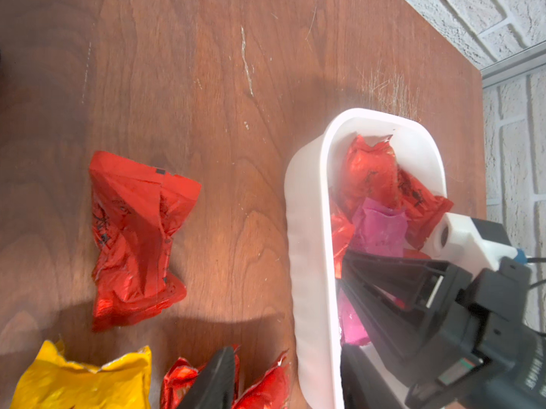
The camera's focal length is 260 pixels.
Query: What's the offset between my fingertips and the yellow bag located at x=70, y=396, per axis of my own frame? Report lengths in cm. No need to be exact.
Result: 10 centimetres left; 4 centimetres down; 1 centimetre forward.
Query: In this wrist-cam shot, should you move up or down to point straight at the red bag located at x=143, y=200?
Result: Up.
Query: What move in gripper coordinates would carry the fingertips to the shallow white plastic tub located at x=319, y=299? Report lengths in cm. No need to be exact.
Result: It's 2 centimetres right, 5 centimetres down and 7 centimetres forward in the gripper's frame.
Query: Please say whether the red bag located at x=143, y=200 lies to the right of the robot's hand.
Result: No.
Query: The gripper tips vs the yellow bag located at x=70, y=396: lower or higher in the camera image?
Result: The gripper tips are higher in the camera image.
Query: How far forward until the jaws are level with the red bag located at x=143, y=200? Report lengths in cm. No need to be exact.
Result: 6 centimetres.
